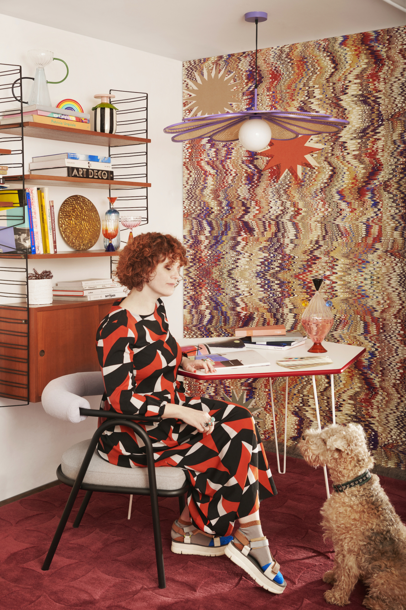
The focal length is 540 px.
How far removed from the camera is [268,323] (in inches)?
139

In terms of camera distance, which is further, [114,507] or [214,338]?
[214,338]

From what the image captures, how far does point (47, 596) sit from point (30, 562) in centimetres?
26

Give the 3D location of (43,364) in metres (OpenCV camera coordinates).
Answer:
(-0.77, 0.28, 2.61)

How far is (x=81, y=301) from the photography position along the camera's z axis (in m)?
2.85

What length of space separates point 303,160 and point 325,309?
1.16m

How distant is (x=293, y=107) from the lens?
3365 mm

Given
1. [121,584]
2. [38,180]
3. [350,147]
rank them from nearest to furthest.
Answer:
[121,584], [38,180], [350,147]

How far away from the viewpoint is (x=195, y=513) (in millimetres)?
2168

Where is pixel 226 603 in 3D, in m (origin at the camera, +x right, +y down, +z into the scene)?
(0.09, 1.09, 1.99)

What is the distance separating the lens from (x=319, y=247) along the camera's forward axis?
3.33 metres

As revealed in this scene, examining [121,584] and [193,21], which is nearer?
[121,584]

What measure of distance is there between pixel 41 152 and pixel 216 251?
4.26 feet

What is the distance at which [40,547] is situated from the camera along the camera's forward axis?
93.0 inches

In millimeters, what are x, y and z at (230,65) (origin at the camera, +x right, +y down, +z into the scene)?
(178, -1542, 3486)

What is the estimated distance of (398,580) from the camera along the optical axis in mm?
1797

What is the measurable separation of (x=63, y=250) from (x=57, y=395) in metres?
1.21

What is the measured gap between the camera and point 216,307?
12.1 ft

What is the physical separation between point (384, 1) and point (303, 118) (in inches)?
32.8

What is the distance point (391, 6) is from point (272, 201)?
1226 millimetres

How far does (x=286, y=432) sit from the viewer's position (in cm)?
323

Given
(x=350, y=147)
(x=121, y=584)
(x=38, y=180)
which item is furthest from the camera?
(x=350, y=147)

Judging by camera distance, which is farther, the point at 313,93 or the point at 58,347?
the point at 313,93
